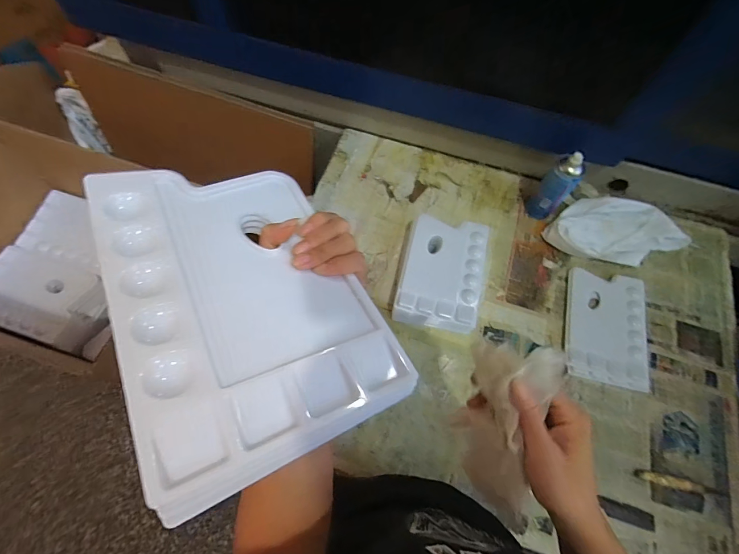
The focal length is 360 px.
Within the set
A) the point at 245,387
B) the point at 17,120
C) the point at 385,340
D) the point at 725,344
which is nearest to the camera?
the point at 245,387

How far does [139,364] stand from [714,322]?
1.034 meters

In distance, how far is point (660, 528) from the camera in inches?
24.25

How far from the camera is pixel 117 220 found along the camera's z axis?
0.824 feet

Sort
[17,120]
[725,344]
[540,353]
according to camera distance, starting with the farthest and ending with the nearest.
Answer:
[17,120], [725,344], [540,353]

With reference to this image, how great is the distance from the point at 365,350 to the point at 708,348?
2.817 feet

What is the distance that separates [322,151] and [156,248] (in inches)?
33.83

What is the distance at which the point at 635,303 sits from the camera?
0.766m

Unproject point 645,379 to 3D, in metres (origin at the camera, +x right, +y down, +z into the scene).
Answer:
(0.547, 0.203, 0.713)

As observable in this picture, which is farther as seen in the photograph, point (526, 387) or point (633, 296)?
point (633, 296)

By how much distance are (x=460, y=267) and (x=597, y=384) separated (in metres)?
0.352

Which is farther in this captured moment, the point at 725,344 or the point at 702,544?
the point at 725,344

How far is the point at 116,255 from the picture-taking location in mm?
236

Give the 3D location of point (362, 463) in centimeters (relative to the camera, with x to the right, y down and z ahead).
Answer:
(-1.3, 34.6, 66.6)

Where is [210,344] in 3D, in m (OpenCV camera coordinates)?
(-0.097, 0.042, 0.221)

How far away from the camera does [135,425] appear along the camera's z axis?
0.605 feet

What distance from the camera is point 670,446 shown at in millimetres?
670

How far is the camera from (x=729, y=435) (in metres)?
0.679

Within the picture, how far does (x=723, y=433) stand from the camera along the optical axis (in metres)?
0.681

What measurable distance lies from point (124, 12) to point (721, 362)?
150.8 cm

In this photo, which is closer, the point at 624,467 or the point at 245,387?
the point at 245,387

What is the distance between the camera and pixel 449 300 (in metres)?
0.697

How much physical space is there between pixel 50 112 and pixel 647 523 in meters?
2.059
